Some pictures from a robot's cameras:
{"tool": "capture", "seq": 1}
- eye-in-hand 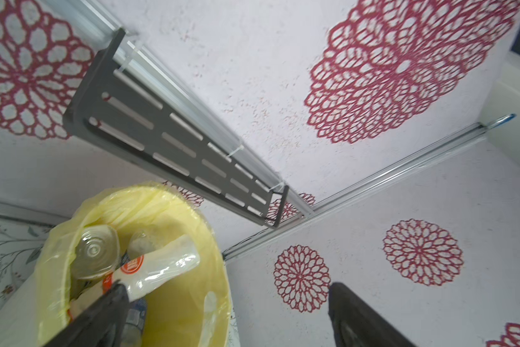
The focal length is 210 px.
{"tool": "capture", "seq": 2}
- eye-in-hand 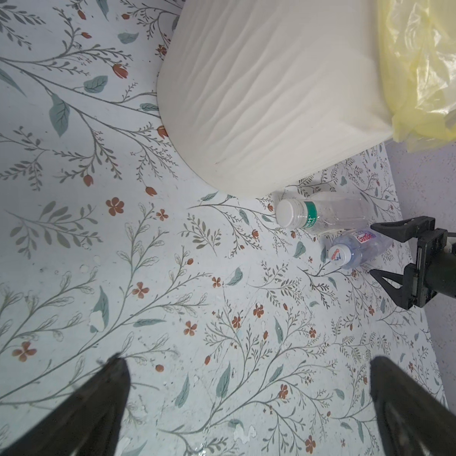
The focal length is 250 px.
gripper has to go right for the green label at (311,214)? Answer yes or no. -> yes
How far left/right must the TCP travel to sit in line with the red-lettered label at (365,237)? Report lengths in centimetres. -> Estimate: 19.6 cm right.
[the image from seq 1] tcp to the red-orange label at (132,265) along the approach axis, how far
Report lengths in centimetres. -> It's 15.7 cm.
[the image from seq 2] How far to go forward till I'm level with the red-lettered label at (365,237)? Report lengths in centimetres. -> 31.5 cm along the approach axis.
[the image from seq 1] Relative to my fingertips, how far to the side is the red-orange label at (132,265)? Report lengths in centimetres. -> About 13.7 cm left, I think.
